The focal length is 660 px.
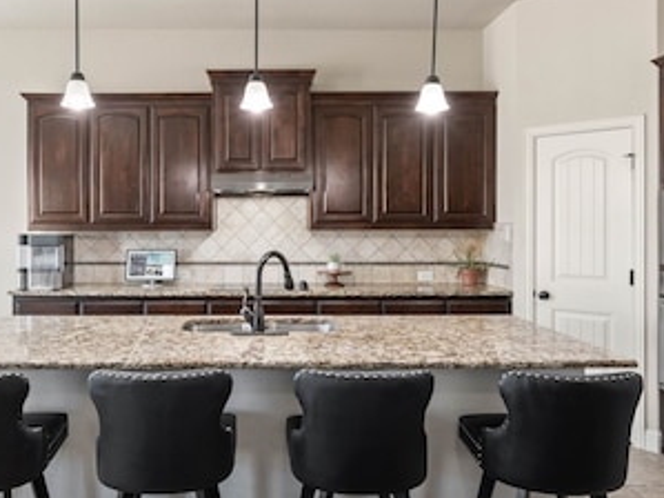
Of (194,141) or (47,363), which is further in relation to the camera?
(194,141)

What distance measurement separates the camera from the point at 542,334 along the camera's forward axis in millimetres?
3039

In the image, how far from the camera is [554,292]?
487cm

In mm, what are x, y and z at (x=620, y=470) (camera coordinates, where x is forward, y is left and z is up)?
(2302, -925, -717)

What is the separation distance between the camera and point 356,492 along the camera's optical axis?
216cm

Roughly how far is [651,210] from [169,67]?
12.0 ft

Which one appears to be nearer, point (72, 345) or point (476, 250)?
point (72, 345)

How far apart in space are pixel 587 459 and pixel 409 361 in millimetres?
620

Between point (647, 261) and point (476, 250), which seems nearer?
point (647, 261)

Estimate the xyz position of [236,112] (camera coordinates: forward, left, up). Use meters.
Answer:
(5.00, 0.75, 1.06)

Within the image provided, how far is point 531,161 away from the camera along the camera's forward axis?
16.2 ft

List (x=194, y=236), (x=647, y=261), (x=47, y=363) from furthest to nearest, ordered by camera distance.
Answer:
1. (x=194, y=236)
2. (x=647, y=261)
3. (x=47, y=363)

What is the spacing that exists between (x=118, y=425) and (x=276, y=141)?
3.29 metres

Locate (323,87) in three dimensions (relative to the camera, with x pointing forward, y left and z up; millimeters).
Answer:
(5465, 96, 1339)

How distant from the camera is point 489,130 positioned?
533cm

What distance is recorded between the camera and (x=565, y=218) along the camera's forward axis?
4.82 meters

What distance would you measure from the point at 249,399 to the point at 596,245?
2.96 m

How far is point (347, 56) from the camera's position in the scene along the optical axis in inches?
216

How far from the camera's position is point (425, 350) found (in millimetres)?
2573

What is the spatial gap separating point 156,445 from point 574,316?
347 centimetres

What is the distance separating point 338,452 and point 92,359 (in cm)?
93

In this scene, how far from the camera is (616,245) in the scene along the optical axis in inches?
179

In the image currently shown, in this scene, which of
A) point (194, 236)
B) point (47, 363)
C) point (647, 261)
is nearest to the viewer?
point (47, 363)
